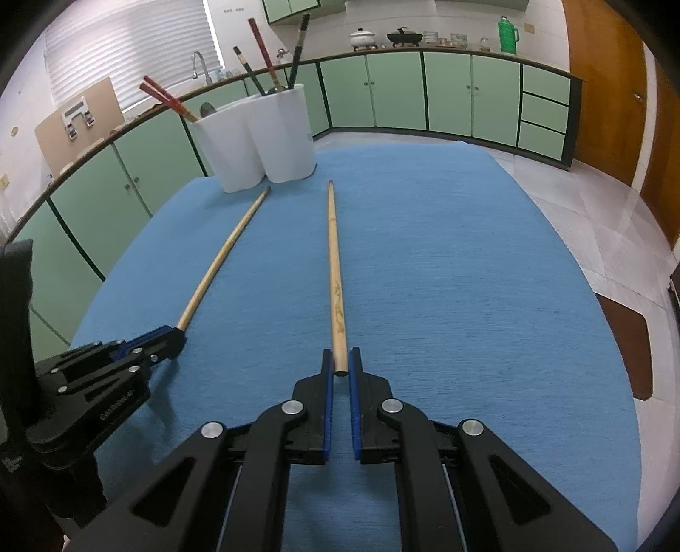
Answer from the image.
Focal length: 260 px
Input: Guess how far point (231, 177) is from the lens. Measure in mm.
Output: I'd estimate 314 millimeters.
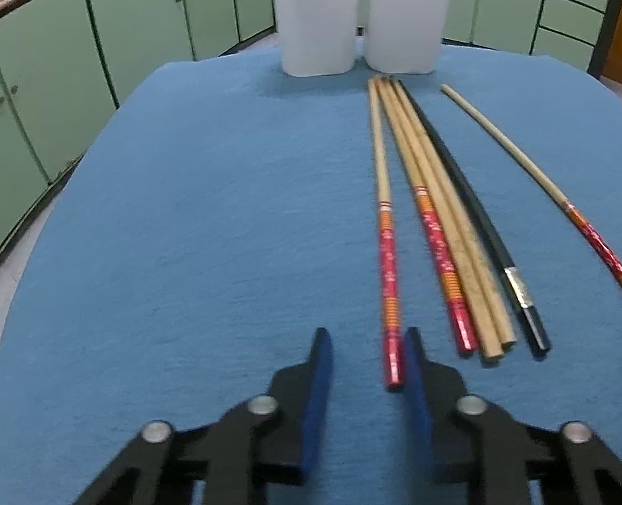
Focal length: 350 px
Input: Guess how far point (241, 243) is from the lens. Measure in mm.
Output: I'd estimate 163 millimeters.
